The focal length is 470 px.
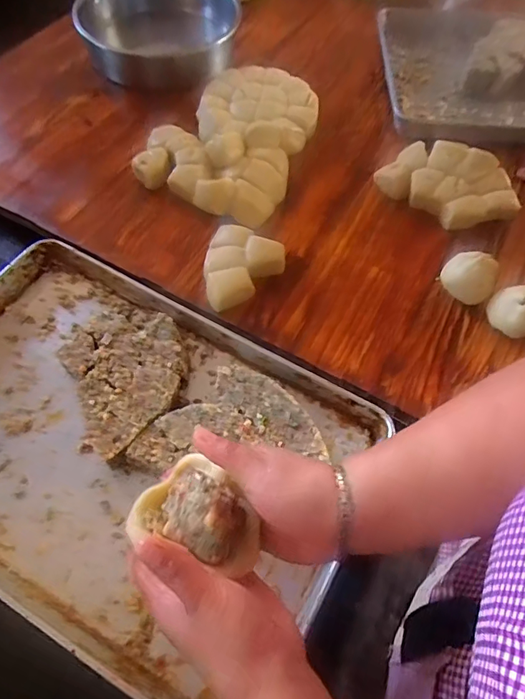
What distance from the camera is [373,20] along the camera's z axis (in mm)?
1084

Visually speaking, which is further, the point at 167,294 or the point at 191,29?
the point at 191,29

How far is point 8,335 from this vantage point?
69.1cm

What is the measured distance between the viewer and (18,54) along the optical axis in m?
1.00

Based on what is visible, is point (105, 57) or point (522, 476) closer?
point (522, 476)

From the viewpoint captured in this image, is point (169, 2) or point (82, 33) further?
point (169, 2)

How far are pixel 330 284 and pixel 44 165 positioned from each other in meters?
0.56

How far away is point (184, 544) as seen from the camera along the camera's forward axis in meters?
0.32

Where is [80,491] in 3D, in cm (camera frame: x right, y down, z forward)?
(-23.3, 18.1, 59.8)

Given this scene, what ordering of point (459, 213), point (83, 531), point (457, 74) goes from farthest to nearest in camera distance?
point (457, 74) → point (459, 213) → point (83, 531)

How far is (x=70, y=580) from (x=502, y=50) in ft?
4.12

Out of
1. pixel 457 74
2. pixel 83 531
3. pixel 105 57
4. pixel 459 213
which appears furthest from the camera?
pixel 457 74

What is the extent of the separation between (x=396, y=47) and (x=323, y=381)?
885 mm

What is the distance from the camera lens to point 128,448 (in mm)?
574

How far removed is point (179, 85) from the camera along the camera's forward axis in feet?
3.06

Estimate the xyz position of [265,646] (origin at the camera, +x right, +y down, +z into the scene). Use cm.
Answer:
(0.2, 17.8, 28.0)

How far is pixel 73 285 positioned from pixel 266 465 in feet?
1.77

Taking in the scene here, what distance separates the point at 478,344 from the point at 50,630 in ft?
2.09

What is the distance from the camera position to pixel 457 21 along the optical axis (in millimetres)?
1093

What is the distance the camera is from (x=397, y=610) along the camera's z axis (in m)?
0.55

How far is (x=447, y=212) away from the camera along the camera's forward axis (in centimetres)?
76.8

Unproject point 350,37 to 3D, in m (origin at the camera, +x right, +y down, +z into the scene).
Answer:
(0.197, -0.703, 1.054)

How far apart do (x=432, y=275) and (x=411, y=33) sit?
69.6 cm
